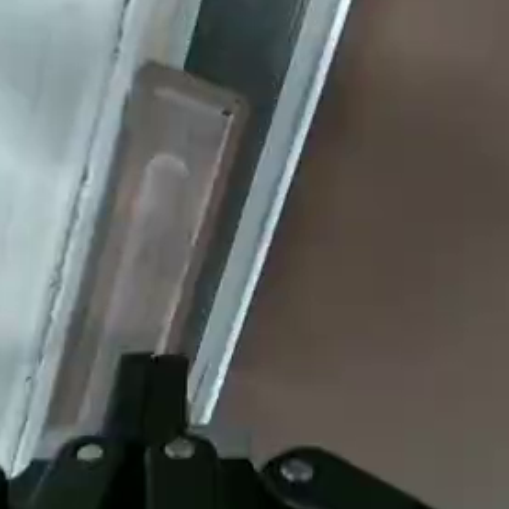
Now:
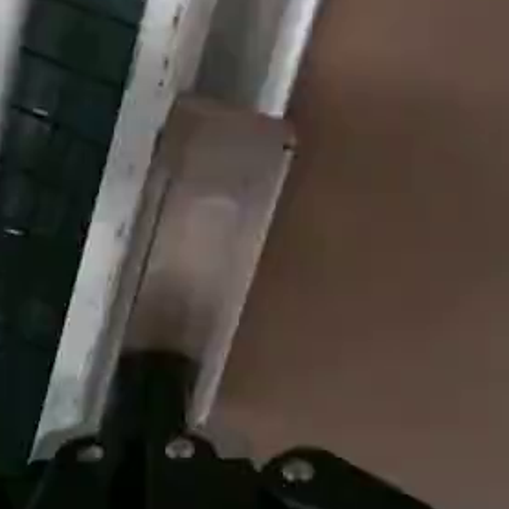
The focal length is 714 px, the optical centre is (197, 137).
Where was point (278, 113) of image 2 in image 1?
[317, 105]
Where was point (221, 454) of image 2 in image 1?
on the gripper
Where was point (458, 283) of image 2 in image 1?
[490, 264]
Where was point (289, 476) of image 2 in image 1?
on the gripper
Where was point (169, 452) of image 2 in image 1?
on the gripper
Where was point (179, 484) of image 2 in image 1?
on the gripper
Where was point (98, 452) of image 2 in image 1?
on the gripper
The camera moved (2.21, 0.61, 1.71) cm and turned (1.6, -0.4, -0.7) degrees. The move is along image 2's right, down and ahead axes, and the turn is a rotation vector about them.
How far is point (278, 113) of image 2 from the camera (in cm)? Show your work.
Same point in image 1: (317, 105)
Lens distortion: small
With the camera's turn undone = (317, 105) rotated by (-1.6, 0.4, 0.7) degrees = (322, 126)
Shift in x = 322 - 278 = 44 px
Pixels from centre = 322 - 197 = 125 px
Depth = (focal length * move right - pixels from centre * move ahead) / shift = (714 * 2.21 - 125 * 1.71) / 44 = (1577.94 - 213.75) / 44 = 1364.19 / 44 = 31.0 cm
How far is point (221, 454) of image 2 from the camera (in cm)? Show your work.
Same point in image 1: it moves with the camera, so can't triangulate
Depth by eye: about 10.8 cm
